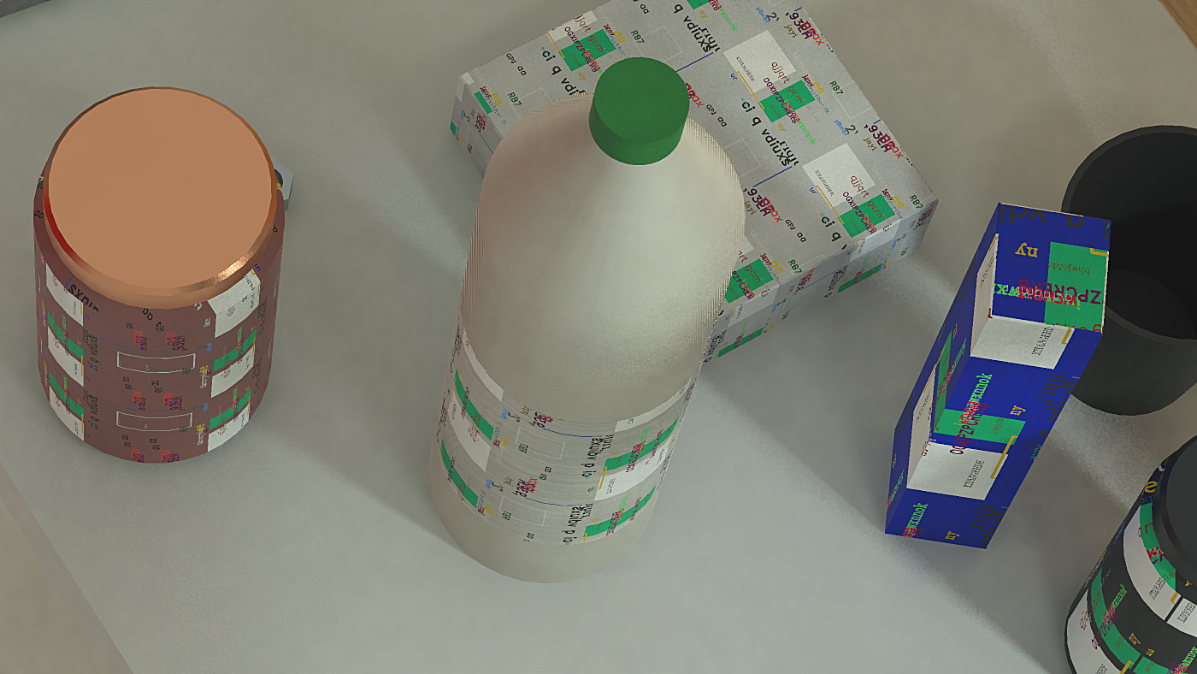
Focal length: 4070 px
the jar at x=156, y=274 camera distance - 1.40 m
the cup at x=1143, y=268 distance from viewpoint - 1.61 m
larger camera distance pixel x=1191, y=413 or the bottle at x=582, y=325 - pixel x=1191, y=413
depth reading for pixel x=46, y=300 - 1.45 m
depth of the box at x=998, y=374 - 1.41 m
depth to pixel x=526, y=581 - 1.53 m
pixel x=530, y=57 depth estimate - 1.57 m
